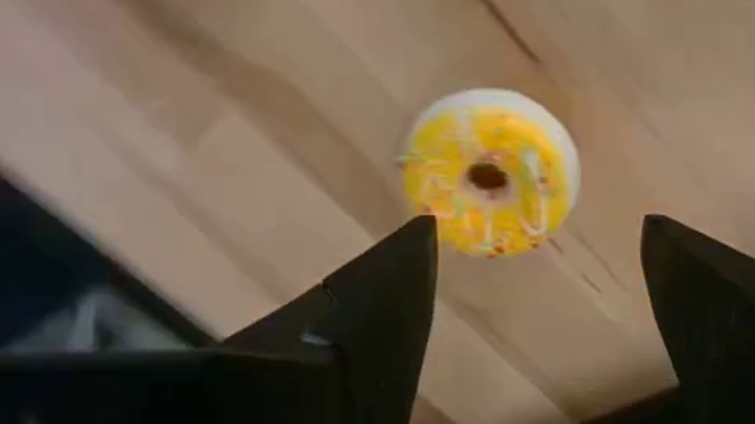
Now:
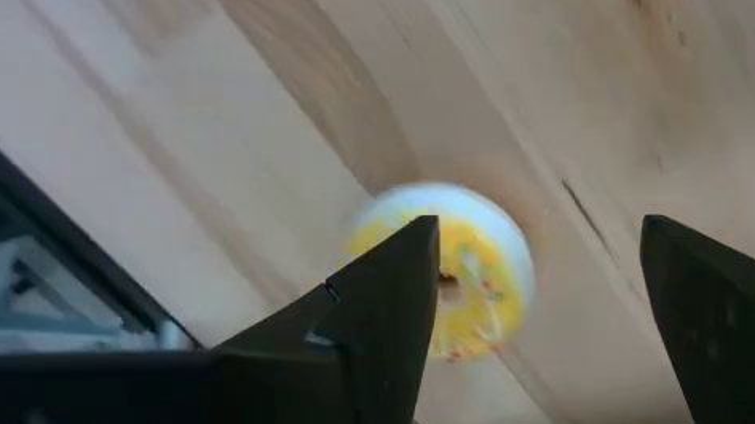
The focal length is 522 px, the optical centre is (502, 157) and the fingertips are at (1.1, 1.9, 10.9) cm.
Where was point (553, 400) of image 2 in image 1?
[552, 383]
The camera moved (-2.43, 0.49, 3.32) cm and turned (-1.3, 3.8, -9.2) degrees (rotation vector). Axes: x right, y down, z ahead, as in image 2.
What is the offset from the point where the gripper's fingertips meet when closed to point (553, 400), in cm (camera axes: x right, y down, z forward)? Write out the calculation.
In image 1: (552, 383)
Lens distortion: small
Corrected for the turn = (552, 383) rotated by (1.3, -3.8, 9.2) degrees = (482, 371)
Shift in x = 482 - 553 = -71 px
Pixels from centre = 482 - 502 = -20 px
Depth = (focal length * move right - pixels from centre * move ahead) / shift = (522 * (-2.43) - (-20) * 3.32) / (-71) = (-1268.46 - (-66.4)) / (-71) = -1202.06 / (-71) = 16.9 cm
Right of the camera = (x - centre x) * depth / focal length = (553 - 502) * 16.9 / 522 = 1.7 cm
Down from the camera = (y - centre y) * depth / focal length = (400 - 157) * 16.9 / 522 = 7.9 cm
From the fingertips = (right, down, depth) - fingertips = (1.7, 7.9, 16.9) - (1.1, 1.9, 10.9) = (0.6, 6.0, 6.0) cm
Is that point where the fingertips would close? no
